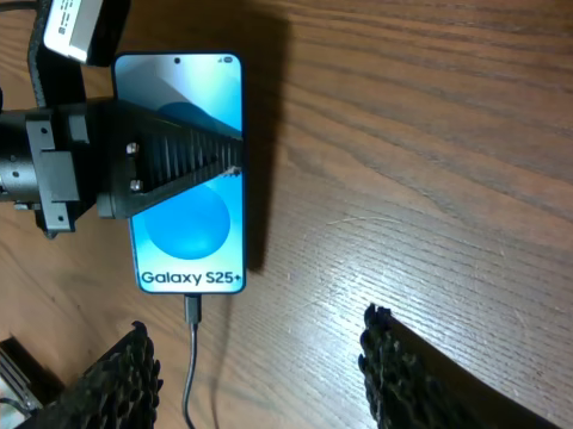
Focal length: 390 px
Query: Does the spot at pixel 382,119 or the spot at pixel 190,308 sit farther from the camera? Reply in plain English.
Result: I think the spot at pixel 190,308.
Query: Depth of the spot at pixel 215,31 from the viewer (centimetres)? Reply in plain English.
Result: Approximately 26.2 centimeters.
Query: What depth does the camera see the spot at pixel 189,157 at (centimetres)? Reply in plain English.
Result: Somewhere near 21.2 centimeters.
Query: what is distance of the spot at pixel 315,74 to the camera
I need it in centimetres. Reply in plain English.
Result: I'd estimate 23.1 centimeters.
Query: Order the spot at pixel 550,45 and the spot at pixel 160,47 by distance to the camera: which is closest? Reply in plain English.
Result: It looks like the spot at pixel 550,45 is nearer.
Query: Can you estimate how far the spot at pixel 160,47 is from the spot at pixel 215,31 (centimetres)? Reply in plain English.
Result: It comes to 5.6 centimeters.
